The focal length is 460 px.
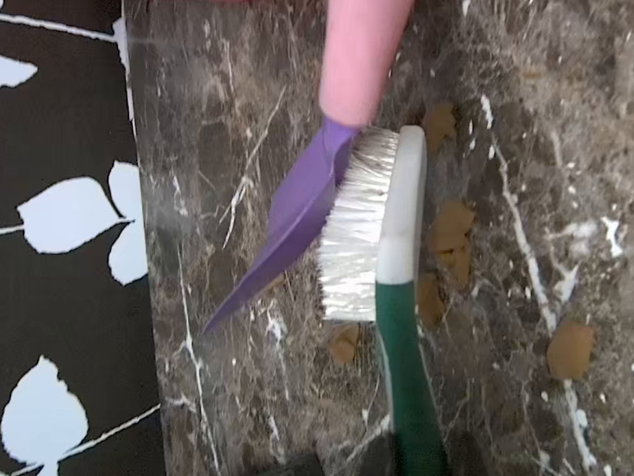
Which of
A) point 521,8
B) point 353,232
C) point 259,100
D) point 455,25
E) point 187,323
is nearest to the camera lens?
point 353,232

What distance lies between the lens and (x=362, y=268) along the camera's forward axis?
131mm

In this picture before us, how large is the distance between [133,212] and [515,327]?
51.2 cm

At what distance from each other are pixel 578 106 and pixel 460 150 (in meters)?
0.072

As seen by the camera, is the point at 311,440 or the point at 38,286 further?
the point at 38,286

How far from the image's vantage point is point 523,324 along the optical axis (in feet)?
0.808

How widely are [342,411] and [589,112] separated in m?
0.275

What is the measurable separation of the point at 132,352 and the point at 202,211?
9.45 inches

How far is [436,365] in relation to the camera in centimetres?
29.8

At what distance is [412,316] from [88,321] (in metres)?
0.573

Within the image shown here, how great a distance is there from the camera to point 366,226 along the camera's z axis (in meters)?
0.133

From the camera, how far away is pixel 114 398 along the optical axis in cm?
63.3

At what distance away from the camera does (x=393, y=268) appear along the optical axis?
0.389 ft

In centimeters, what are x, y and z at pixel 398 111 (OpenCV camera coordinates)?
(5.4, -7.7, 29.1)

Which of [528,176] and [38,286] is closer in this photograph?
[528,176]

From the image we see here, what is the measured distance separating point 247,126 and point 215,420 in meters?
0.291

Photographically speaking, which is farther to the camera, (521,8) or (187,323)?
(187,323)

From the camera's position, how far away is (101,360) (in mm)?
622

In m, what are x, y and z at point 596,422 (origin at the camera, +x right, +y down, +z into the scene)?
(0.145, 0.090, 0.224)

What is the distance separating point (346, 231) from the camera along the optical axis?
135 mm

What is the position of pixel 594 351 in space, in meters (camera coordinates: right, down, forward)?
(0.142, 0.055, 0.218)

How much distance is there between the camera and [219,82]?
0.441 m

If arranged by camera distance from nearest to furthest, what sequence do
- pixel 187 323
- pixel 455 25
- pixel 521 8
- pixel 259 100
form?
pixel 521 8 < pixel 455 25 < pixel 259 100 < pixel 187 323
